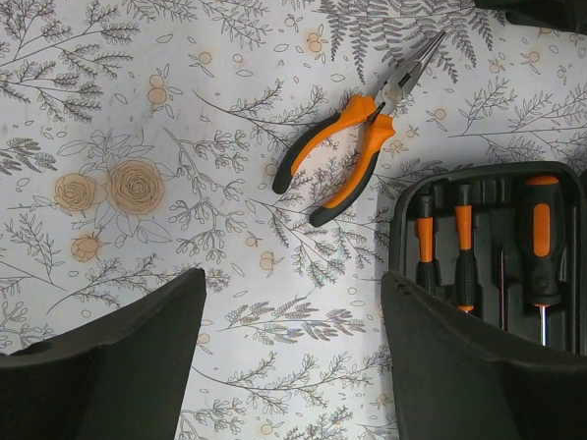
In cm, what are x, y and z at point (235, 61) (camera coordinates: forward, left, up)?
(27.0, 4.1, 11.1)

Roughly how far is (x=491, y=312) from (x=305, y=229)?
0.153m

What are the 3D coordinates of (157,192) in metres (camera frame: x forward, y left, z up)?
(0.272, 0.096, 0.019)

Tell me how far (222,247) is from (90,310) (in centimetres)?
10.5

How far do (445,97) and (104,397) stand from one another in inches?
11.50

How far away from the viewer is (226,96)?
27.2 cm

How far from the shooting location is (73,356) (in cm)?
6.7

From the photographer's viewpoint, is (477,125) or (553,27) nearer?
(553,27)

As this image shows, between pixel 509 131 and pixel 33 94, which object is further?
pixel 509 131

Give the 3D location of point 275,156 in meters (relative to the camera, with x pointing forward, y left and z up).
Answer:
(0.279, 0.013, 0.046)

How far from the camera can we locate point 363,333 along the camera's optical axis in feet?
0.974

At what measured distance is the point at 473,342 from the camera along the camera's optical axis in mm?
77

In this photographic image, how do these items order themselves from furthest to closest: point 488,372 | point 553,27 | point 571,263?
point 571,263
point 553,27
point 488,372

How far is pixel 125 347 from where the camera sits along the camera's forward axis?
80 millimetres

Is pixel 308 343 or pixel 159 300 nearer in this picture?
pixel 159 300

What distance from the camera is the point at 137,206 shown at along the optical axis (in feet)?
0.892

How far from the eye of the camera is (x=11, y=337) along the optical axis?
27.1 centimetres

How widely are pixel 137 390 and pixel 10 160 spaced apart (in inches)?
9.76

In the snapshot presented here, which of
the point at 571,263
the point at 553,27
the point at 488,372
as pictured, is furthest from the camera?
the point at 571,263

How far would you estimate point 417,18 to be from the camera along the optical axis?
0.919 feet

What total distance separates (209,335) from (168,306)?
192mm

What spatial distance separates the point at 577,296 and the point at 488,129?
144mm

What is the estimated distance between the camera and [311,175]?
282 mm
